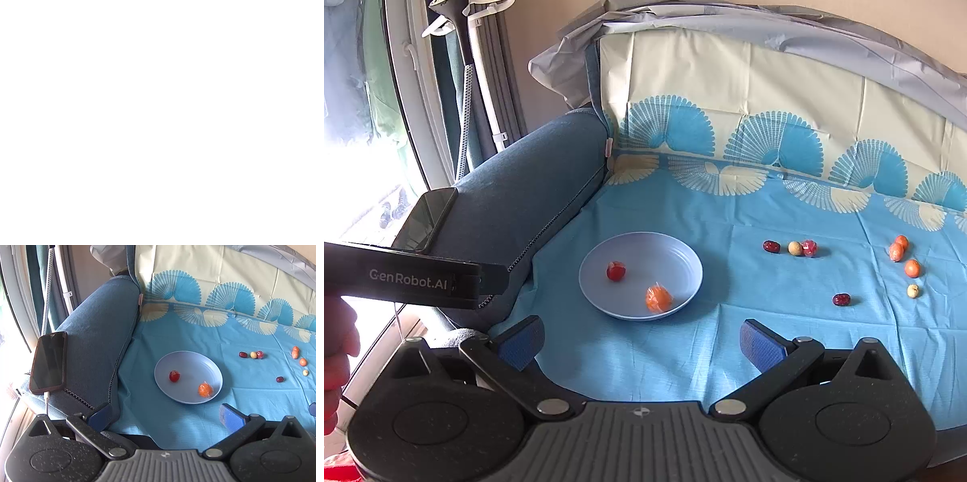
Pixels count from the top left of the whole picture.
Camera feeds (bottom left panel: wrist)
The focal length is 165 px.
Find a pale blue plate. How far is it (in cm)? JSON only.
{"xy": [193, 363], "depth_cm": 51.8}
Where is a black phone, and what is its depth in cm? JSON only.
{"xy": [49, 362], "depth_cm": 26.2}
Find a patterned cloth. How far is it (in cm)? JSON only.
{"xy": [216, 284], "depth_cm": 68.6}
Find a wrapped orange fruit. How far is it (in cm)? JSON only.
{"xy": [205, 390], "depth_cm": 41.8}
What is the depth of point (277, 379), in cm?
48.4
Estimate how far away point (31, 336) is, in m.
0.837
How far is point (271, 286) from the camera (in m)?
0.657
